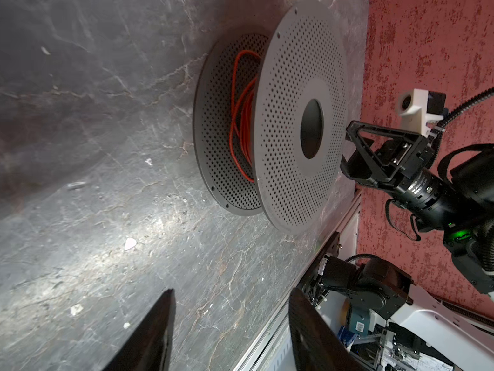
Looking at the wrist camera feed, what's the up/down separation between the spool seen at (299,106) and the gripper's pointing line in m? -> Up: 0.056m.
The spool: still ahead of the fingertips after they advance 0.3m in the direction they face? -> No.
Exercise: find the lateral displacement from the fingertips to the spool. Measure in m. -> Right: 0.061m.
